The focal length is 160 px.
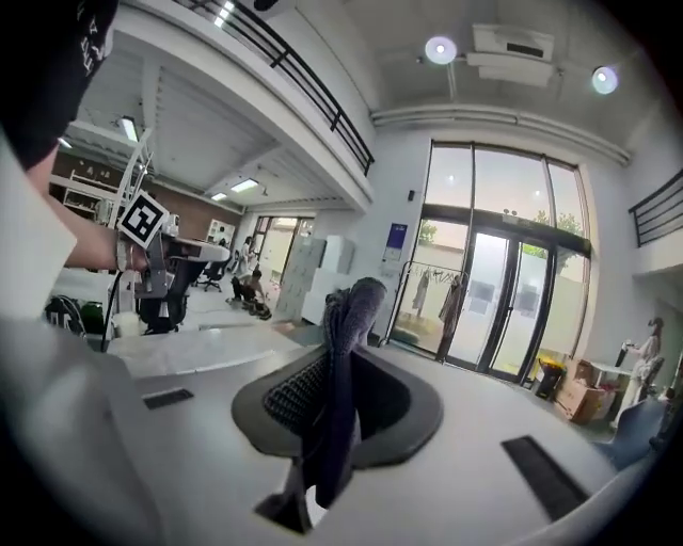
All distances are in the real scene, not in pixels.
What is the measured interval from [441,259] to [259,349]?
278.9 cm

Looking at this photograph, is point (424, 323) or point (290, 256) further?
point (290, 256)

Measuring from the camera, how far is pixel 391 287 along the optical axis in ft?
8.604

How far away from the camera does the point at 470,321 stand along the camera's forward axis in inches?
82.61

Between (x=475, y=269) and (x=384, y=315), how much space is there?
1.676 meters

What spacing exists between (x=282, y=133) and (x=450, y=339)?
3.621 metres

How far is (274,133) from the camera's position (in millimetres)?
1401

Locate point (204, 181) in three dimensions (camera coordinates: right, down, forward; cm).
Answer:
(-400.4, -250.8, 350.2)

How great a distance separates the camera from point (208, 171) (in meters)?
2.869

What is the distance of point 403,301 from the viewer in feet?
8.704

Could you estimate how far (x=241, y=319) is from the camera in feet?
8.288

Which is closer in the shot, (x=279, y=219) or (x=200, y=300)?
(x=200, y=300)

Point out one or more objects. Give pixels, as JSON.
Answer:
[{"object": "cloth", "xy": [348, 321]}]

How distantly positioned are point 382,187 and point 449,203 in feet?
4.272

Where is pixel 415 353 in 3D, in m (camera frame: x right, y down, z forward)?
(1.224, 1.432, 2.389)

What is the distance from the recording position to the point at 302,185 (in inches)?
121.67

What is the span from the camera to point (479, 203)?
2.185 meters

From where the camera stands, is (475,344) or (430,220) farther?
(430,220)
